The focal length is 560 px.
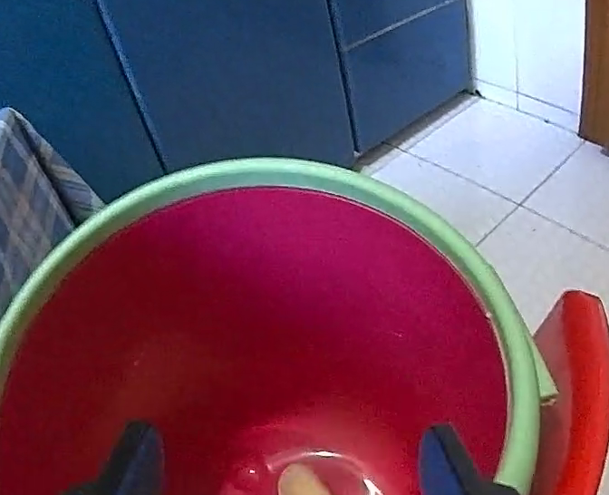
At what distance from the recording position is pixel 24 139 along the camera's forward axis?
450mm

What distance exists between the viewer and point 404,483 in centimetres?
37.4

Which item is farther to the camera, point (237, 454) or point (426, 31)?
point (426, 31)

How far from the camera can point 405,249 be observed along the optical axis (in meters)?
0.27

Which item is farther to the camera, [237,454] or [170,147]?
[170,147]

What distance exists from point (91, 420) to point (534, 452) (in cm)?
24.0

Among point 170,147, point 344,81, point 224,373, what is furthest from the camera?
point 344,81

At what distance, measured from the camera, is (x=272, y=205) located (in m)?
0.29

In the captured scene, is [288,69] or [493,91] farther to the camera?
[493,91]

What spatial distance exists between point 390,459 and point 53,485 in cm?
24.2

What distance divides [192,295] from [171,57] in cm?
55.8

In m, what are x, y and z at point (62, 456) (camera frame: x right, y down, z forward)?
(-0.130, 0.110, 0.261)

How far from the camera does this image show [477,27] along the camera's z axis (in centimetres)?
116.9

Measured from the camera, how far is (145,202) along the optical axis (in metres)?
0.28

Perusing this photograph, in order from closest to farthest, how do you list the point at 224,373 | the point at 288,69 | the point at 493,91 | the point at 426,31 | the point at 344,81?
the point at 224,373 < the point at 288,69 < the point at 344,81 < the point at 426,31 < the point at 493,91

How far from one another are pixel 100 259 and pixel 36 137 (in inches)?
10.41

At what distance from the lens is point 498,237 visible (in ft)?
3.14

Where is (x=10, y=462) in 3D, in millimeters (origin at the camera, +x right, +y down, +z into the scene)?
(-135, 96, 214)

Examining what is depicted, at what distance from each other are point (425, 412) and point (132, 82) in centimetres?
63.1

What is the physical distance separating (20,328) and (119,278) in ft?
0.21

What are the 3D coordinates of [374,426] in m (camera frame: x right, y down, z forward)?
(0.051, 0.129, 0.385)

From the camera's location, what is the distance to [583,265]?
34.15 inches

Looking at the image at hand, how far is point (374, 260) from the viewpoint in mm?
286
